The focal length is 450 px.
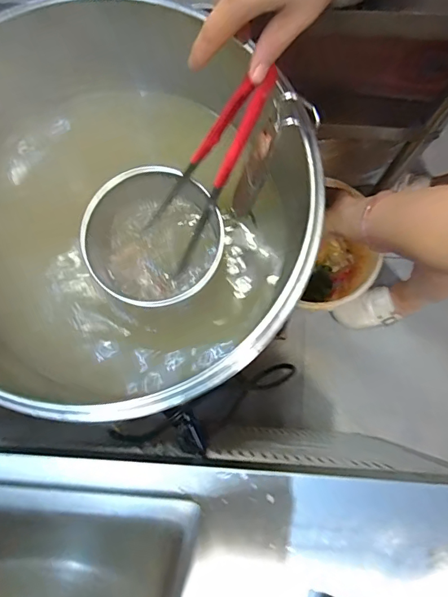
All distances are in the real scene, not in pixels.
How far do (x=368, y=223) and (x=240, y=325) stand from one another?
0.629 ft

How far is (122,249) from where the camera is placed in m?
0.57

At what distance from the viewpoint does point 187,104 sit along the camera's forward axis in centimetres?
60.6

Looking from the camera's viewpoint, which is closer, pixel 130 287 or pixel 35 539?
pixel 35 539

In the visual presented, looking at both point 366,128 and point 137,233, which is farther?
point 366,128

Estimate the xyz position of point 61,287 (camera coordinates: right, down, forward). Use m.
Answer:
(-0.202, -0.014, 0.554)

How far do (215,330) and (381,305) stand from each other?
772 millimetres

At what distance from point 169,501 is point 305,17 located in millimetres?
396

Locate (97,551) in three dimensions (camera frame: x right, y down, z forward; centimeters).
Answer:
(-10.3, 20.6, 36.3)

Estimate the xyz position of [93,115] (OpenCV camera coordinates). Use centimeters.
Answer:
(-17.5, -24.5, 59.8)

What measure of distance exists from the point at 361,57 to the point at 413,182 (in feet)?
2.05

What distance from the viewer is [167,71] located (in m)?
0.59

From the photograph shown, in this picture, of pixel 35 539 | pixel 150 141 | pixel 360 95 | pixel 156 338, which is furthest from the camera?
pixel 360 95

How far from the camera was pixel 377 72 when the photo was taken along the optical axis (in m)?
0.70

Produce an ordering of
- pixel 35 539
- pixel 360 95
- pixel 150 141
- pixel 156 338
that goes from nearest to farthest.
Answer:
1. pixel 35 539
2. pixel 156 338
3. pixel 150 141
4. pixel 360 95

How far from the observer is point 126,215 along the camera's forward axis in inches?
22.16

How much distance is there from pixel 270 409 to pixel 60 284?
744 millimetres

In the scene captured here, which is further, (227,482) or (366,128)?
(366,128)

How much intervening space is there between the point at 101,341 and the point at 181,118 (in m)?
0.32

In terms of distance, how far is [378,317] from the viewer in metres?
1.21

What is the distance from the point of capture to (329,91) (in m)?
0.72

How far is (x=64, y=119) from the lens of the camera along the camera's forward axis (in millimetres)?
586

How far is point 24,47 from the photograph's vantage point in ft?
1.73
